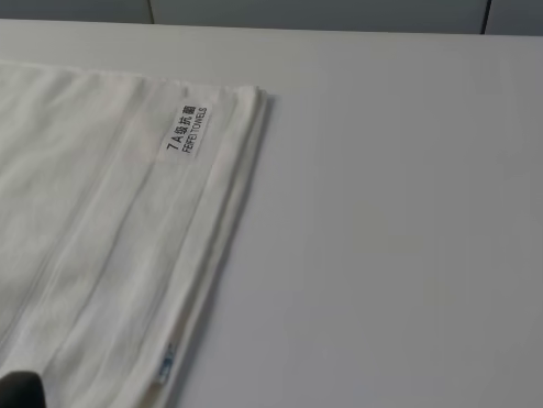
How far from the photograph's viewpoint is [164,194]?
50.3 cm

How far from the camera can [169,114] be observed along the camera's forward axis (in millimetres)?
563

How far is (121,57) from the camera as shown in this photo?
618mm

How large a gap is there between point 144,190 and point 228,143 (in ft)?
0.26

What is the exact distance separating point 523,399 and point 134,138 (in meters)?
0.35

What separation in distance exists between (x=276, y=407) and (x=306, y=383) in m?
0.02

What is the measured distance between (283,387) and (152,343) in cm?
8.7

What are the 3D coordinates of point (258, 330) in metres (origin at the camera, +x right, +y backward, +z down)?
(-0.008, -0.422, 0.081)

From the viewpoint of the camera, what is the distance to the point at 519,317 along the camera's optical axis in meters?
0.42

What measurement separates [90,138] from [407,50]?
0.966 ft

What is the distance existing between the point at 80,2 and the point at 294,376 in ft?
1.91

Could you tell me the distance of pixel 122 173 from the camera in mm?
518

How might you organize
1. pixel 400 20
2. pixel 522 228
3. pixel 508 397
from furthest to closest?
pixel 400 20
pixel 522 228
pixel 508 397

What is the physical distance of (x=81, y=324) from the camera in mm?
427

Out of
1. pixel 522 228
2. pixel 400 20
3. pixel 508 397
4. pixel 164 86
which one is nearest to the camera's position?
pixel 508 397

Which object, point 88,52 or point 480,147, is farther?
point 88,52

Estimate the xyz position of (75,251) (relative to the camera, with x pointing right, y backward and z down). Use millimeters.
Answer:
(-137, -467, 33)

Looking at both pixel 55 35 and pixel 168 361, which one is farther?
pixel 55 35

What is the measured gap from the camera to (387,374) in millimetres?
398

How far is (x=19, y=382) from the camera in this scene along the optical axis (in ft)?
0.36

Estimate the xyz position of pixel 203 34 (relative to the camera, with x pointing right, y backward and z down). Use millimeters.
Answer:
(-64, -640, -161)

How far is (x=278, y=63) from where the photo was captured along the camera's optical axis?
607 mm

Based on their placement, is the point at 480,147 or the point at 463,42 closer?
the point at 480,147
